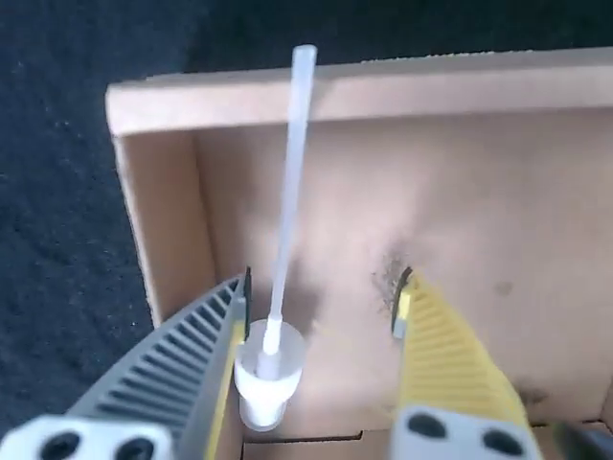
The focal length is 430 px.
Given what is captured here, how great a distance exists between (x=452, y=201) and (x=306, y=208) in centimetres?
4.7

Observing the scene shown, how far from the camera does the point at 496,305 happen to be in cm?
15.6

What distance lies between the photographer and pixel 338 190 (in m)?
0.14

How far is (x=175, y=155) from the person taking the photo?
115mm

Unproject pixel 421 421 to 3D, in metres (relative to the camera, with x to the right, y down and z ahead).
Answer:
(0.022, 0.035, 0.077)

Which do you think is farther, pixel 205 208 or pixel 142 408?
pixel 205 208

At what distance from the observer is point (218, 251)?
14.6 cm

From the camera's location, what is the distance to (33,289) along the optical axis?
0.500ft

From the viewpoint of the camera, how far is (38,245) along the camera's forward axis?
146mm

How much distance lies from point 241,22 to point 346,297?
0.309ft

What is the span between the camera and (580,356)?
16.5cm

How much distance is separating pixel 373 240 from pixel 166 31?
8.8cm

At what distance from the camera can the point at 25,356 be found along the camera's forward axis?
164mm

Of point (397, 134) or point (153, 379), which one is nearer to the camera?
point (153, 379)

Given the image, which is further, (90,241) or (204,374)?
(90,241)

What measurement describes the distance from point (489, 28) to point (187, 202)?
9.6 centimetres

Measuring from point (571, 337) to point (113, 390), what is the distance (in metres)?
0.16

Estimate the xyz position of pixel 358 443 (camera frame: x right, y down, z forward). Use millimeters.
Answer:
(26, 90, 179)

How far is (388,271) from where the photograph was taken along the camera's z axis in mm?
150

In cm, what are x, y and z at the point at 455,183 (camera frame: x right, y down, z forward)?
(5.0, -1.3, 13.7)

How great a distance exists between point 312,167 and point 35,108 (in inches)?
3.27
